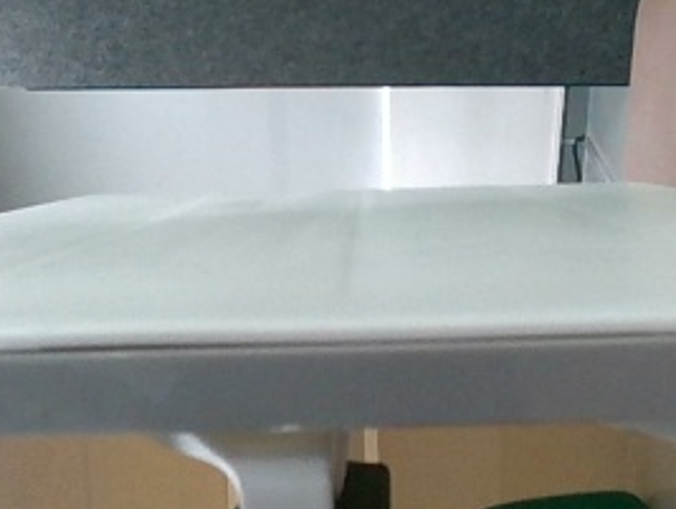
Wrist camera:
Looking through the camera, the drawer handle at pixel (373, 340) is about 0.122 m away.
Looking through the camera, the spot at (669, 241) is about 0.212 m away.
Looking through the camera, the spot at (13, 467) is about 0.200 m away.
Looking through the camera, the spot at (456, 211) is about 0.311 m away.
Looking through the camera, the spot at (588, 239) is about 0.216 m away.
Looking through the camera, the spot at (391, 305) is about 0.137 m away.
